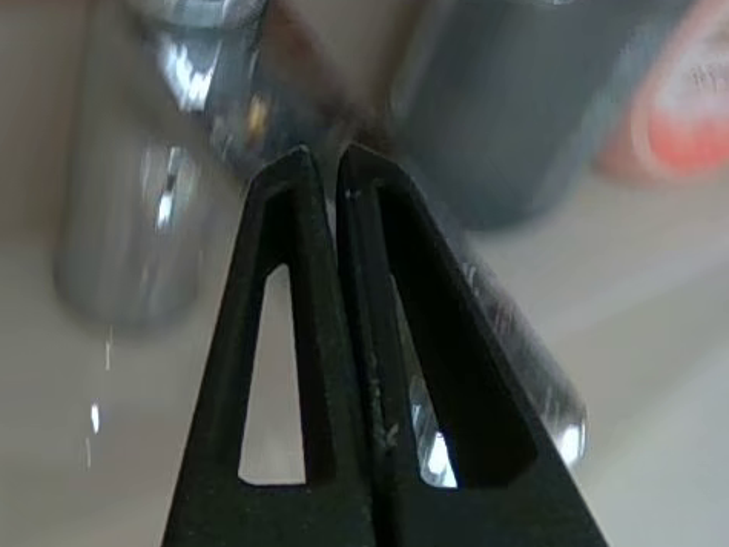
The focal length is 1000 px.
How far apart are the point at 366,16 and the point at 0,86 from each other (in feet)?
0.442

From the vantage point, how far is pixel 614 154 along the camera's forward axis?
1.276 ft

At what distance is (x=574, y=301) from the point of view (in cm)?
37.0

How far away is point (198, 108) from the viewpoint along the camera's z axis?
232 millimetres

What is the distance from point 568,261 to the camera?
38.0 cm

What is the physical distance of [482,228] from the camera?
0.366m

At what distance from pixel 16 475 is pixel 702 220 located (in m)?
0.277

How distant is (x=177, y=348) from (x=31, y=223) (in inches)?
2.71

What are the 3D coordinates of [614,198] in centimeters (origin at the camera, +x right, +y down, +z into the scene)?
(9.7, -3.0, 40.3)

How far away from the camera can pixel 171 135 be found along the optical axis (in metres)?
0.242

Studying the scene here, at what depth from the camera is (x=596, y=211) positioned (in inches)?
15.65

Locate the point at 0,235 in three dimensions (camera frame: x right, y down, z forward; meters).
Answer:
(-0.125, -0.013, 0.325)

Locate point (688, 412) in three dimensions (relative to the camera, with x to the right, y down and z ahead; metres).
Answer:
(0.137, 0.059, 0.449)

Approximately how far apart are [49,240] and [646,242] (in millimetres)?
225

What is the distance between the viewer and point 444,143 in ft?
1.110

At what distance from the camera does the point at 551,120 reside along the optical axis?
316 mm
